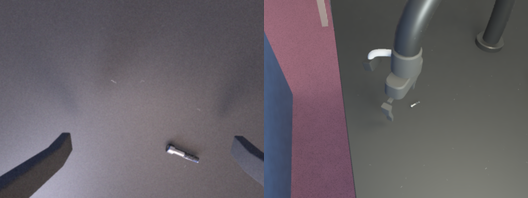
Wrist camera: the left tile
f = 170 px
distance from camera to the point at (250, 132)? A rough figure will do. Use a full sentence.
The point at (250, 132) has a depth from the camera of 14 cm.
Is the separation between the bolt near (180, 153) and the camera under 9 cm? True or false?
false
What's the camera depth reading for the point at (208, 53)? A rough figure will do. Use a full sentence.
From the viewpoint of this photo, the point at (208, 53) is 12 cm away.
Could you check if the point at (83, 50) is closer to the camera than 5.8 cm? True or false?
false
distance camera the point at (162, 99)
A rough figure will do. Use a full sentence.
In camera coordinates, the point at (162, 99) has a depth of 13 cm.
